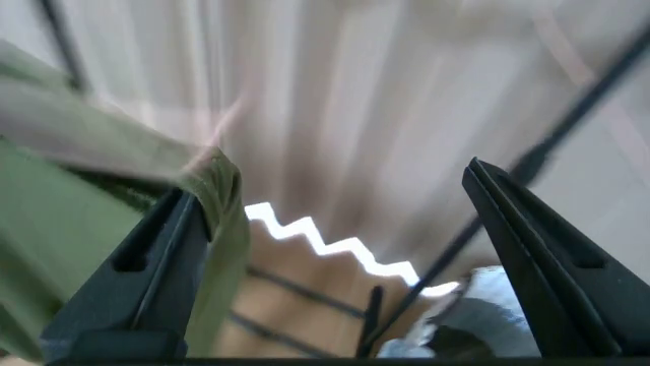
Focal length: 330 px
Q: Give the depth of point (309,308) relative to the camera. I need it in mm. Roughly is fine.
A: 967 millimeters
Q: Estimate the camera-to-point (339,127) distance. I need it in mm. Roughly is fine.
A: 767 millimeters
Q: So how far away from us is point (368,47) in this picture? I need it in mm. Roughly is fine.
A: 603 millimeters
